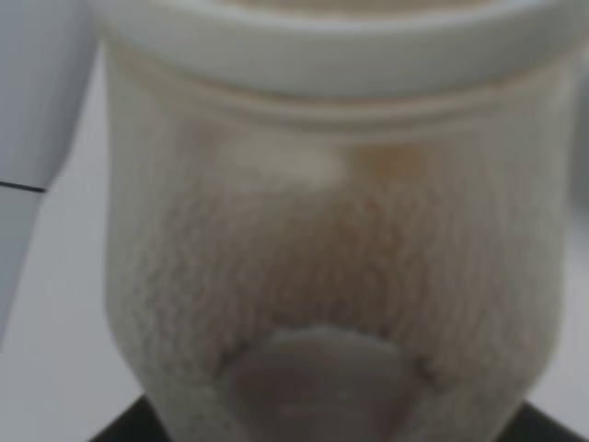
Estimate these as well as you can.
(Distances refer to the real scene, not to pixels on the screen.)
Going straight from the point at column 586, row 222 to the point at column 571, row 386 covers 0.045 m.
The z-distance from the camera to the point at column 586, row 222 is 0.153 m.
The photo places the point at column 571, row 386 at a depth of 0.154 m.
